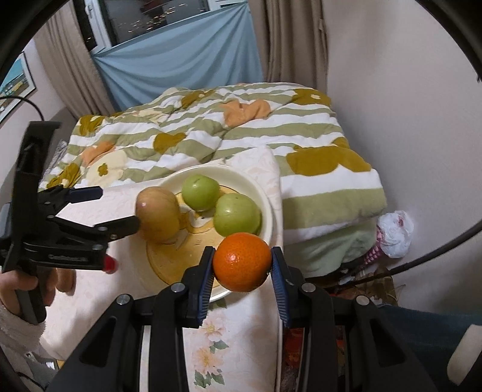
(1) Can I get the width of the small orange at (241, 260) (centimetres)? Number only.
Solution: 3.1
(2) What is the distance between the camera and the apple at (238, 214) (centimetres)? Number only.
Solution: 19.9
(3) Who is nearer to the camera, the small orange at (241, 260) or the white plastic bag at (395, 226)?
Solution: small orange
